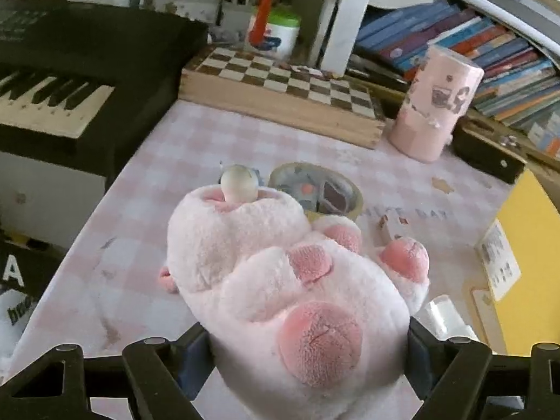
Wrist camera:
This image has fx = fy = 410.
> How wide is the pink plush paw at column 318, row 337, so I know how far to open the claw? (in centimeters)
around 2.2 centimetres
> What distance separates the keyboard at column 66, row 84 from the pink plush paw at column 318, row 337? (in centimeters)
around 51.1 centimetres
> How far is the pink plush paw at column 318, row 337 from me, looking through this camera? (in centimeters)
around 9.9 centimetres
